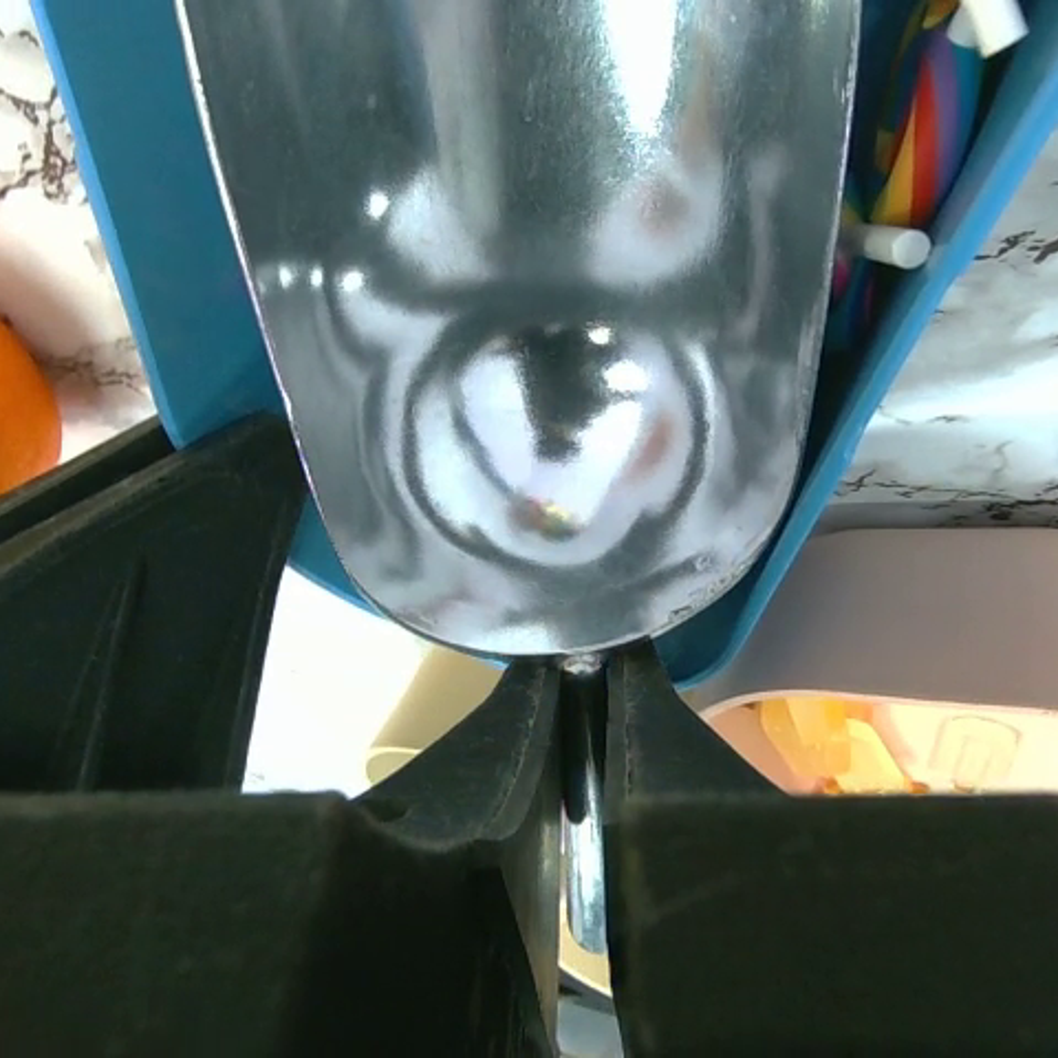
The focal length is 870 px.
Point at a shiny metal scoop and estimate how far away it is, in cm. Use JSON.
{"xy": [534, 225], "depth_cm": 8.1}
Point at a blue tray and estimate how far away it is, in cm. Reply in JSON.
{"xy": [120, 60], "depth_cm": 10.1}
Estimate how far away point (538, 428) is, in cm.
9.4
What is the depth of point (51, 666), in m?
0.128
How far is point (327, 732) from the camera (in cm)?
35.3
